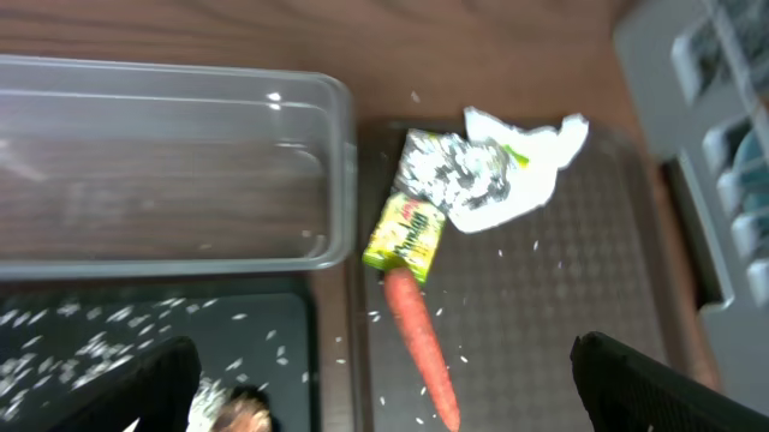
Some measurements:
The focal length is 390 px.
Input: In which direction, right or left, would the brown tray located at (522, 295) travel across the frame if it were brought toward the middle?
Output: Left
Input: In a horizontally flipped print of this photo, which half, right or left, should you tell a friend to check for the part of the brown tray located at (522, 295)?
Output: Left
